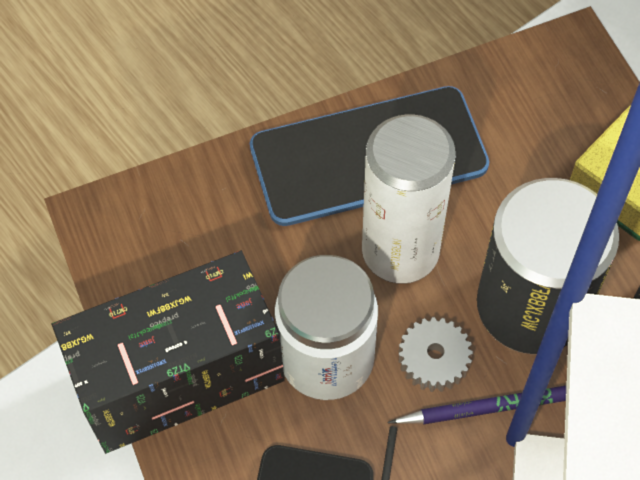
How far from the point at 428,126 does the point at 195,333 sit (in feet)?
0.610

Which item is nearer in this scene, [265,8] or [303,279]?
[303,279]

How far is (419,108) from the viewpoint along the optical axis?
35.22 inches

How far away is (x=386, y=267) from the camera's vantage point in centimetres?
81.8

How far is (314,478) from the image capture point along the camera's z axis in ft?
2.522

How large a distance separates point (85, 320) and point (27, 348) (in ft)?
3.271

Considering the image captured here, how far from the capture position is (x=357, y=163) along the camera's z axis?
34.40 inches

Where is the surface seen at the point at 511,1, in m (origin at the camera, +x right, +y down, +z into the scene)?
(0.304, -0.379, 1.966)

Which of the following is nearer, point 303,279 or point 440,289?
point 303,279

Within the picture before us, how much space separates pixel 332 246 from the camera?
0.853 metres

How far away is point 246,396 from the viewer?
802mm

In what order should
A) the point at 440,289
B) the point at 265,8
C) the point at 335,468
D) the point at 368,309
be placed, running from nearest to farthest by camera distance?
the point at 368,309 < the point at 335,468 < the point at 440,289 < the point at 265,8

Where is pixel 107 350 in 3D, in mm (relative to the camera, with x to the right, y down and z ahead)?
(-126, 65, 734)

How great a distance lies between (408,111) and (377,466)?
0.862 feet

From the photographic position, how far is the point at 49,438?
79.3 cm

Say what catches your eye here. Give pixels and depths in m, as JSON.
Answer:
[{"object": "jar", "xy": [327, 326], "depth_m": 0.720}, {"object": "pen", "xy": [477, 407], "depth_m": 0.787}]

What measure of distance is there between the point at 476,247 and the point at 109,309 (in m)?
0.259

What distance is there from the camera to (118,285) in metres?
0.841
